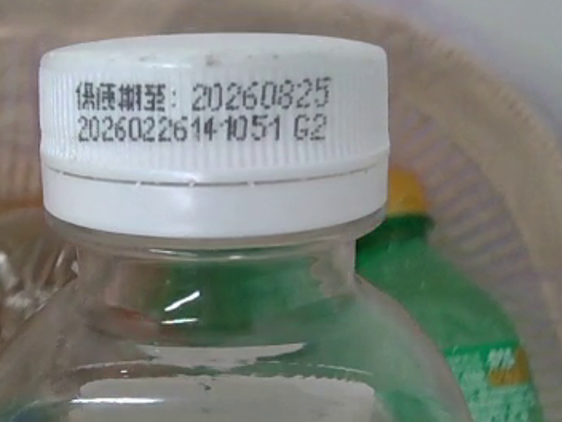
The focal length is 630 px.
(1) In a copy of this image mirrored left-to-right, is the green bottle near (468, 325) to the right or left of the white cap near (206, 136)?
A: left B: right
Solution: A
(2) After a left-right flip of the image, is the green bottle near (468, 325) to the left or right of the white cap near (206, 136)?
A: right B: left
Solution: B
